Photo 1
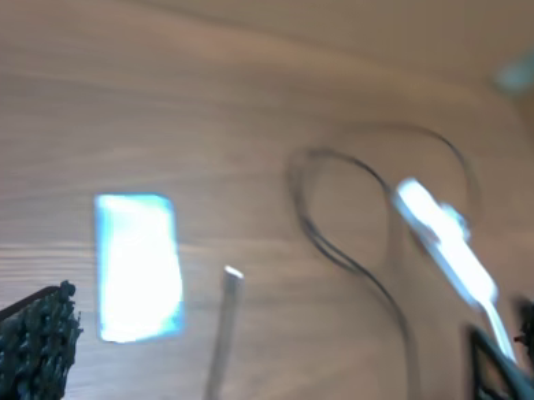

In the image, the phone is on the left.
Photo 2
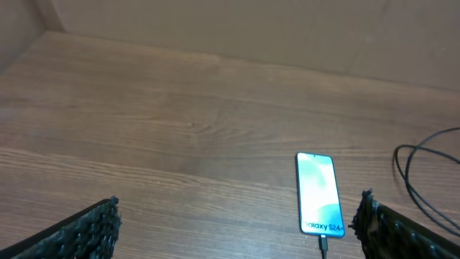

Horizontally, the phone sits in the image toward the right.
